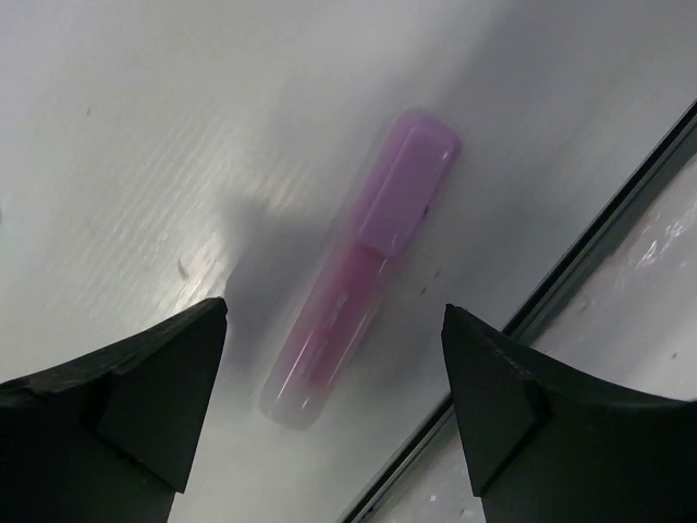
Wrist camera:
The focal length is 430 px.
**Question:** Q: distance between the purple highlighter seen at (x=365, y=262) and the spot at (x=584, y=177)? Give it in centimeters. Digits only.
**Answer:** 8

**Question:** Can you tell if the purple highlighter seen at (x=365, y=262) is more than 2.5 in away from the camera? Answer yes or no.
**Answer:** Yes.

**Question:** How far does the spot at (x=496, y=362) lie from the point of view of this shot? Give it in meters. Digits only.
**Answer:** 0.09

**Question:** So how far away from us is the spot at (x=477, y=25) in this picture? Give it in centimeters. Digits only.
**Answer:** 14

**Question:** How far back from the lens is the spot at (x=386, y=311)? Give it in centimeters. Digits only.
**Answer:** 16

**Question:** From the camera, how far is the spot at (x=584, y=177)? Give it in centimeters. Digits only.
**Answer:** 15

